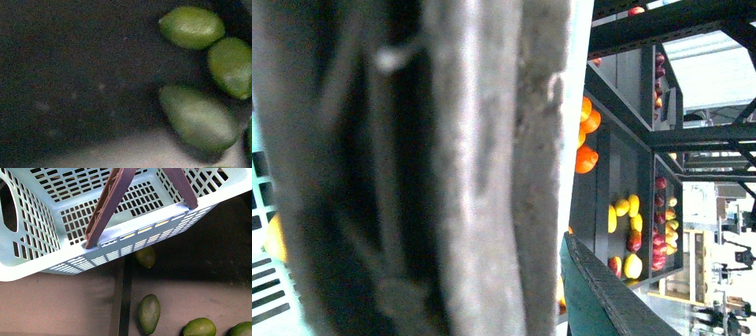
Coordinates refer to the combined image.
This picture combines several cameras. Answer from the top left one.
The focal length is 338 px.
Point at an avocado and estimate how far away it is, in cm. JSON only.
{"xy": [197, 117], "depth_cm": 34.9}
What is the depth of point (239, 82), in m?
0.37
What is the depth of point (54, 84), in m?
0.47
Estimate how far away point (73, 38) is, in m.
0.51
